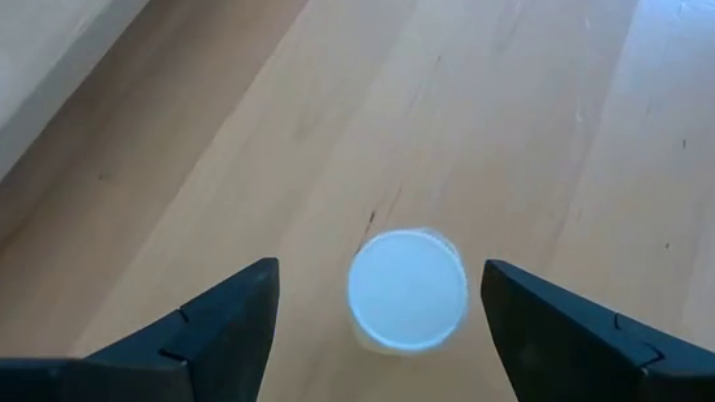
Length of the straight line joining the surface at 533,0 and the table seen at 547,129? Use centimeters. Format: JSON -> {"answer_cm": 7.0}
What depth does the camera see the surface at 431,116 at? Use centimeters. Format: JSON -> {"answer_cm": 17.9}
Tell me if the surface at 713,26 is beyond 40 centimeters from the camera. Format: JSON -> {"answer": false}
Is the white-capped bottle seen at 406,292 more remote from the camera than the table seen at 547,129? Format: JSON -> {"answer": false}
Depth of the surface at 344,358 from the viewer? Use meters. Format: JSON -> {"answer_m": 0.143}
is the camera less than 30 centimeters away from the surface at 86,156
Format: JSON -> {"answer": true}
